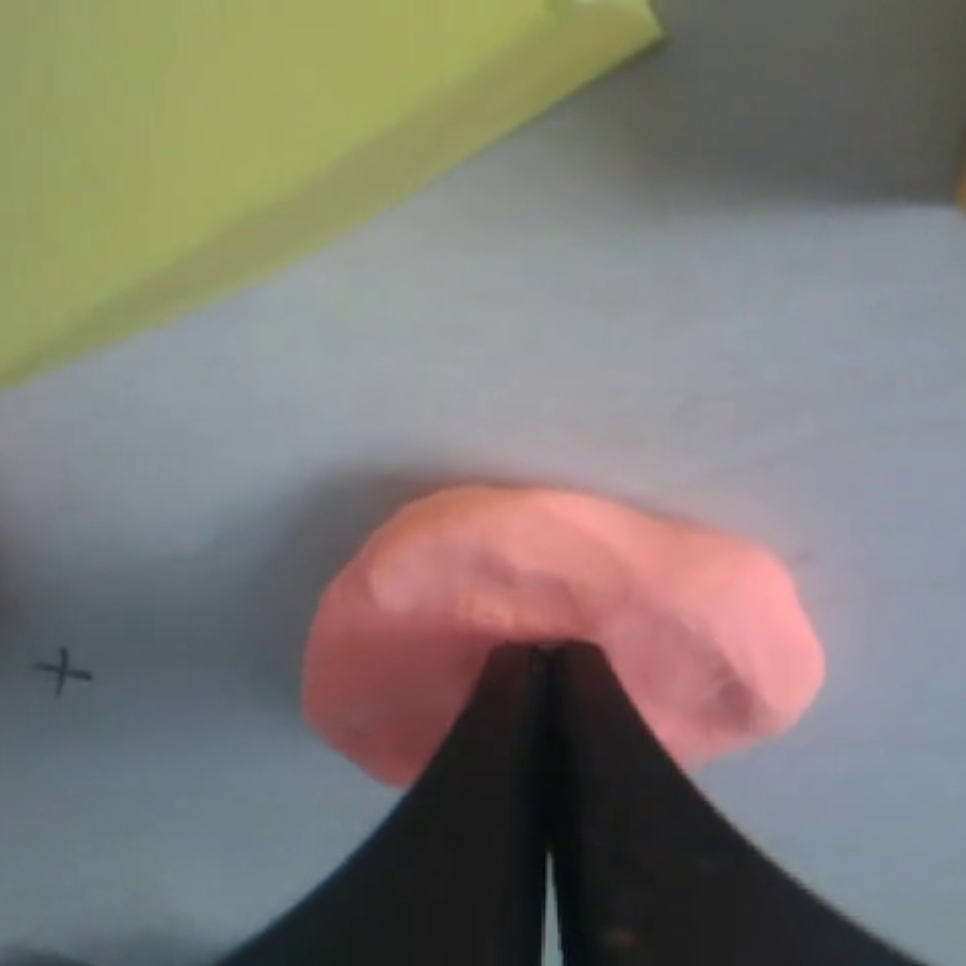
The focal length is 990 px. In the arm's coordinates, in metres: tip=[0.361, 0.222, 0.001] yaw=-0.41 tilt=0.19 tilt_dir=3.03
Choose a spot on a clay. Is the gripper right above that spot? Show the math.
Clay: pixel (695, 614)
Where the gripper would land: (576, 621)
Error right in the picture ≈ 0.016 m
Error up in the picture ≈ 0.013 m
Picture right, in the arm's axes = (cos(yaw), sin(yaw)) = (cos(-0.41), sin(-0.41)) = (0.917, -0.399)
Picture up, in the arm's axes = (-sin(yaw), cos(yaw)) = (0.399, 0.917)
Move = error right × picture right + error up × picture up = 0.016 × (0.917, -0.399) + 0.013 × (0.399, 0.917) = (0.020, 0.006) m
New position = tip + move = (0.361, 0.222) + (0.020, 0.006) = (0.381, 0.228) m
Distance to move = √(0.020² + 0.006²) = 0.021 m
Lined up (within 0.02 m)? 0.021 ≥ 0.02, so no
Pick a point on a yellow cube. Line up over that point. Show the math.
Yellow cube: pixel (113, 159)
Where the gripper would land: (576, 621)
Error right in the picture ≈ -0.027 m
Error up in the picture ≈ 0.069 m
Picture right, in the arm's axes = (cos(yaw), sin(yaw)) = (cos(-0.41), sin(-0.41)) = (0.917, -0.399)
Picture up, in the arm's axes = (-sin(yaw), cos(yaw)) = (0.399, 0.917)
Move = error right × picture right + error up × picture up = -0.027 × (0.917, -0.399) + 0.069 × (0.399, 0.917) = (0.003, 0.074) m
New position = tip + move = (0.361, 0.222) + (0.003, 0.074) = (0.364, 0.296) m
Distance to move = √(0.003² + 0.074²) = 0.074 m
Lined up to begin with (within 0.02 m)? 0.074 ≥ 0.02, so no
